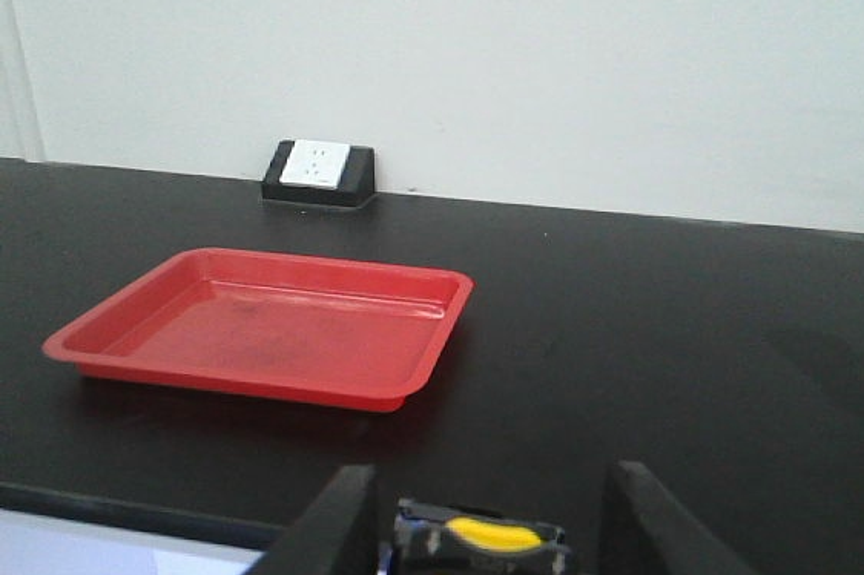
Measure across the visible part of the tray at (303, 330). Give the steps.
True size ≈ 33.6 cm
Endpoints: (90, 309), (446, 344)
Apparent size = sqrt((446 - 90)^2 + (344 - 309)^2) = 358 px
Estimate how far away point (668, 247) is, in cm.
101.0
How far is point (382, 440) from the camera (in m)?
0.597
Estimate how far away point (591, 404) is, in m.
0.656
